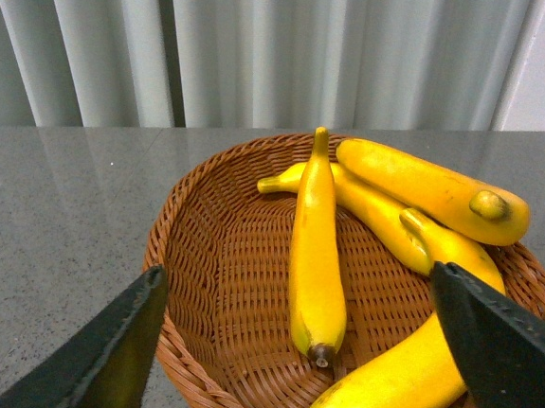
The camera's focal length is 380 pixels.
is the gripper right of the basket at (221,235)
yes
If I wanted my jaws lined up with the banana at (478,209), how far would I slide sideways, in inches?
Centering the tool tip on the banana at (478,209) calls for a sideways translation of 4.4 in to the right.
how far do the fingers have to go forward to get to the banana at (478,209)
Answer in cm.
Depth-wise, along the approach, the banana at (478,209) lies in front of the fingers by 9.4 cm.
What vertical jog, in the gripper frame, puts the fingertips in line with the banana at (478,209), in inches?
The TCP, moving up or down in the end effector's frame to center on the banana at (478,209), needs to go 1.6 in down.
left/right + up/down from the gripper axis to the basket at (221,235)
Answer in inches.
Aligning the claw with the basket at (221,235) in the end effector's frame takes 1.6 in to the left and 5.7 in down.
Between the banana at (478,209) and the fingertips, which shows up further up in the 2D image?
In the 2D image, the banana at (478,209) appears further up.
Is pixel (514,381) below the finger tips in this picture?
Yes.
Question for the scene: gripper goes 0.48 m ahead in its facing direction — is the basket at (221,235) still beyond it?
no
